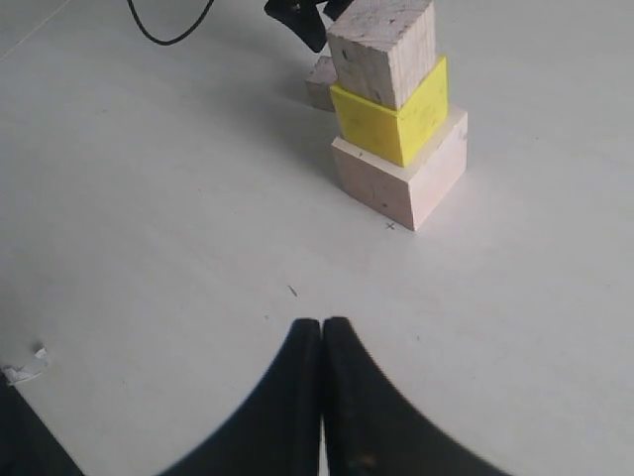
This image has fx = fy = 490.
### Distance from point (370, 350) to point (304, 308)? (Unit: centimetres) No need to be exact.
About 7 cm.

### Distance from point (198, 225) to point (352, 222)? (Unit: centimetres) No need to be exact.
About 16 cm.

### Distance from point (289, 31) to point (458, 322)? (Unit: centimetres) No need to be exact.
About 42 cm.

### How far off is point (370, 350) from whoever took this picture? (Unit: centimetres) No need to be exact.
About 40 cm.

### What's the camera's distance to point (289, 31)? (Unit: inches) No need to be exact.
About 25 in.

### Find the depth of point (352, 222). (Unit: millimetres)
About 463 mm.

